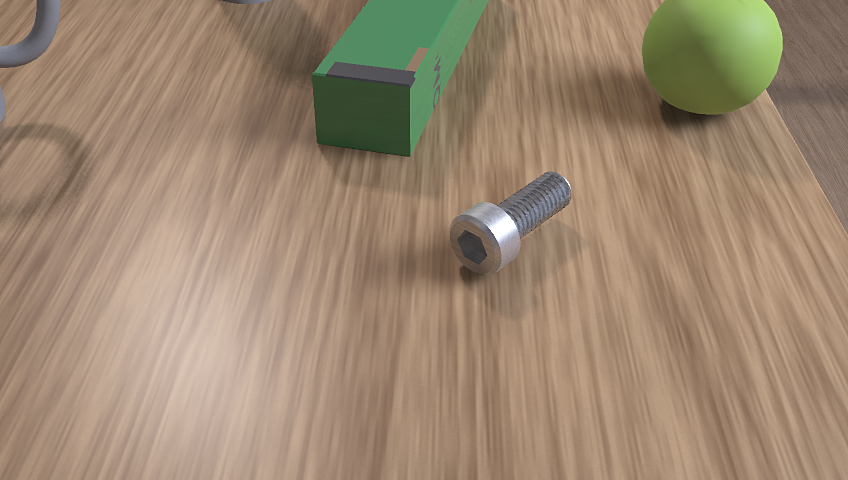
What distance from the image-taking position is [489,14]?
0.523 m

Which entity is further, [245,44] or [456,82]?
[245,44]

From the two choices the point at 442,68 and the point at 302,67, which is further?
the point at 302,67

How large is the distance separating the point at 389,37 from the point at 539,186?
11.5cm

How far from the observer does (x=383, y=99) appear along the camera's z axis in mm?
385

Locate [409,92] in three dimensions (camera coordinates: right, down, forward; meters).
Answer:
(-0.006, -0.062, 0.380)

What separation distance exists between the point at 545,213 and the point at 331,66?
0.117 m

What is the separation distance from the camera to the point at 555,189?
349mm

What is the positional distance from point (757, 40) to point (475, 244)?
0.538ft

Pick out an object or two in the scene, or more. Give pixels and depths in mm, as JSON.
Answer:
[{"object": "bolt", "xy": [505, 223], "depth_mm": 324}]

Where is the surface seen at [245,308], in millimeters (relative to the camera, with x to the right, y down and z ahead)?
(-63, 24, 320)

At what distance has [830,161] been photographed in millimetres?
1758

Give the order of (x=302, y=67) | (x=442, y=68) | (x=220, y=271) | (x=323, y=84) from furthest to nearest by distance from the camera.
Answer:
(x=302, y=67) > (x=442, y=68) > (x=323, y=84) > (x=220, y=271)

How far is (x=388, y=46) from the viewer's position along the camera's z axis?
0.407 m

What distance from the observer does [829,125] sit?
186.8 cm

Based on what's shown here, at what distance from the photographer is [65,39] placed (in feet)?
1.616

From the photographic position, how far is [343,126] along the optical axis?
0.399 m

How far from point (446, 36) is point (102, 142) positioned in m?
0.166
